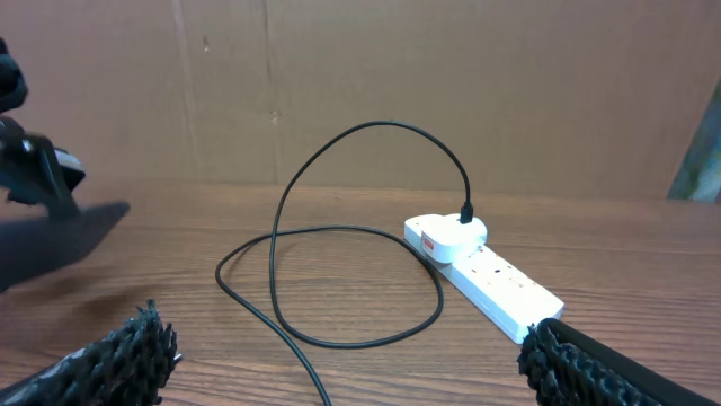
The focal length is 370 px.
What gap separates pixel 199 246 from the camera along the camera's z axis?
0.46m

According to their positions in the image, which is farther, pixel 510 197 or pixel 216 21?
pixel 510 197

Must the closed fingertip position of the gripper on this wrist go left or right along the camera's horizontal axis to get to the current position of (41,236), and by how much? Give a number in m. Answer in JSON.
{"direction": "left", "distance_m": 0.224}

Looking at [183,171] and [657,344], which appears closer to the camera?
[657,344]

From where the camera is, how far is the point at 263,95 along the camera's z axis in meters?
0.58

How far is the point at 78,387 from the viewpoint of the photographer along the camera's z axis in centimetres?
6.2

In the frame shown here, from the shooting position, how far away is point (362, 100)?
1.896ft

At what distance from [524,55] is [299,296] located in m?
0.46

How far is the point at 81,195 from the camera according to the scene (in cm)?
59.6

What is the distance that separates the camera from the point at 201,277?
1.332 feet

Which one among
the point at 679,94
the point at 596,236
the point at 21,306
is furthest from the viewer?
the point at 679,94

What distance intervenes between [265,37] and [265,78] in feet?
0.19

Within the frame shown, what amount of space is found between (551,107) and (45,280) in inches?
27.67

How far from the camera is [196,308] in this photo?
361mm

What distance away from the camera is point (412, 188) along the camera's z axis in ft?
2.06

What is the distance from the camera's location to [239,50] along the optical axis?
0.56m

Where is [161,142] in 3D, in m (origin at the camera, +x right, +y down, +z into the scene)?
(-0.339, -0.102, 0.630)

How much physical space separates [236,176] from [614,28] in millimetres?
625

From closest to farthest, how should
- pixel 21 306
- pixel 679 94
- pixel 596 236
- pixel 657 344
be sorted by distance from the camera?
pixel 657 344 → pixel 21 306 → pixel 596 236 → pixel 679 94

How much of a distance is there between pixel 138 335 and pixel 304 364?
0.23 m

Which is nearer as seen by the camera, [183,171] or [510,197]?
[510,197]

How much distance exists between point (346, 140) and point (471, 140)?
0.667ft

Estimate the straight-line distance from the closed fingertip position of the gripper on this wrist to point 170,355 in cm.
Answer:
4.9

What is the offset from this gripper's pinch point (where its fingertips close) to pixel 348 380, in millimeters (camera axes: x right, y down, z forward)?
(-7, 107, 195)

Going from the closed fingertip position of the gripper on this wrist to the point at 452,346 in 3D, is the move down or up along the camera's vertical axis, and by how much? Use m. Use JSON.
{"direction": "down", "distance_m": 0.093}

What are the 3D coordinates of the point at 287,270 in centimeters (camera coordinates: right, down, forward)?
(-8.0, 7.9, 42.0)

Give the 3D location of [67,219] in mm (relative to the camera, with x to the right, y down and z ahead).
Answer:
(-212, 13, 264)
